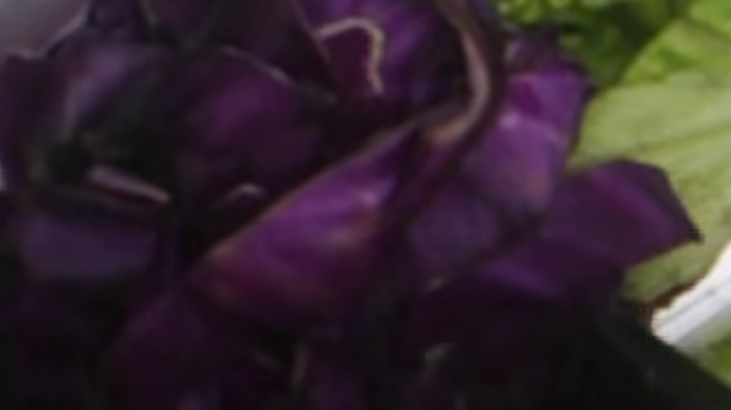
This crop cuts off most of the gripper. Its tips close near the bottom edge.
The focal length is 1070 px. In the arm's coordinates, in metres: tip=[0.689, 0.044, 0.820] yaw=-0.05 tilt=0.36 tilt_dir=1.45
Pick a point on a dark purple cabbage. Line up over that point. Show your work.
Dark purple cabbage: at (286, 179)
Going straight down, the gripper lands at: (296, 392)
Gap right in the picture ~ -0.001 m
Gap up in the picture ~ 0.025 m
Picture right, in the arm's axes = (cos(yaw), sin(yaw)) = (cos(-0.05), sin(-0.05)) = (0.999, -0.050)
Picture up, in the arm's axes = (-sin(yaw), cos(yaw)) = (0.050, 0.999)
Move = gap right * picture right + gap up * picture up = -0.001 * (0.999, -0.050) + 0.025 * (0.050, 0.999) = (0.000, 0.025) m
Goal = tip + move = (0.689, 0.044) + (0.000, 0.025) = (0.689, 0.069) m
Distance to move = sqrt(0.000**2 + 0.025**2) = 0.025 m
Lined up already (within 0.02 m)? 0.025 >= 0.02, so no
